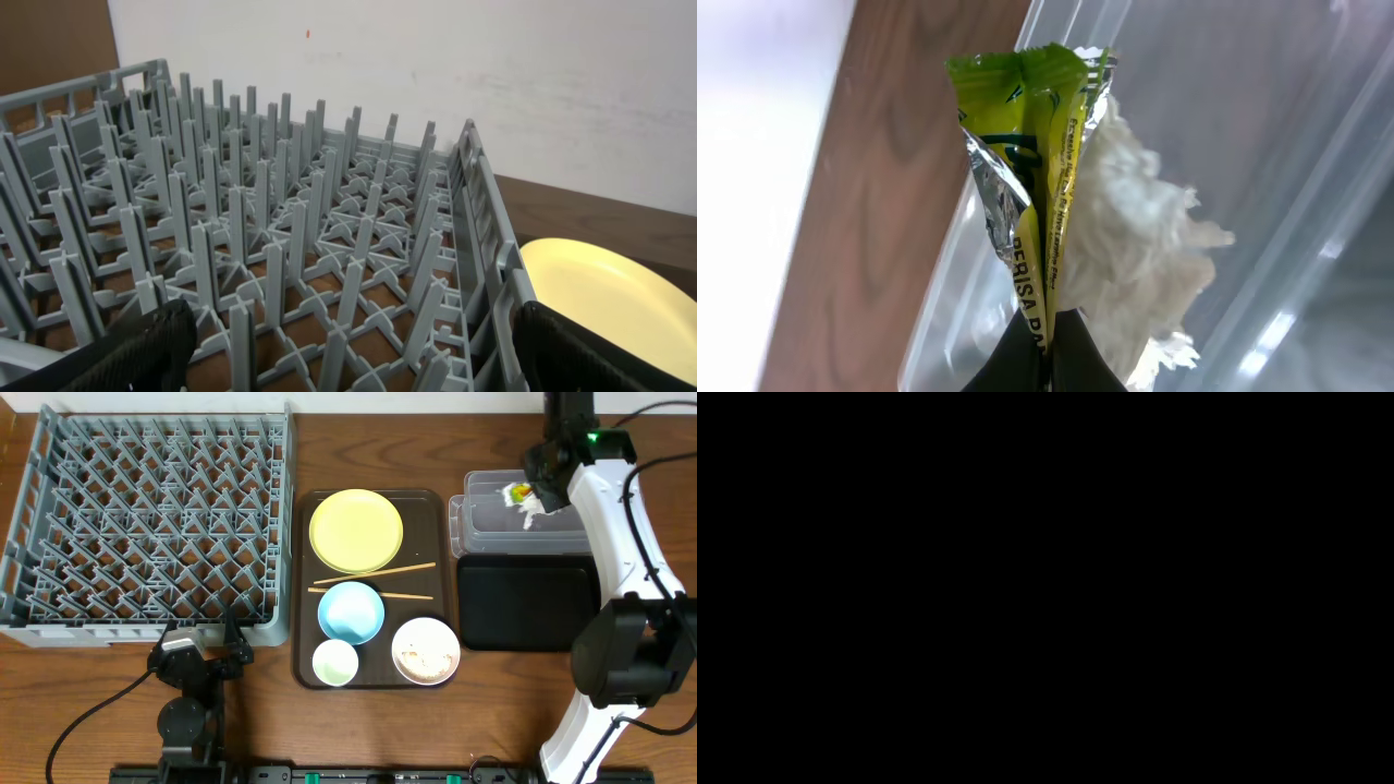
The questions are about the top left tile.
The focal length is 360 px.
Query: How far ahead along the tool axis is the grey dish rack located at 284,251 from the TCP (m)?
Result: 0.120 m
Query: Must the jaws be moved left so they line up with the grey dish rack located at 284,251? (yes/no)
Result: Yes
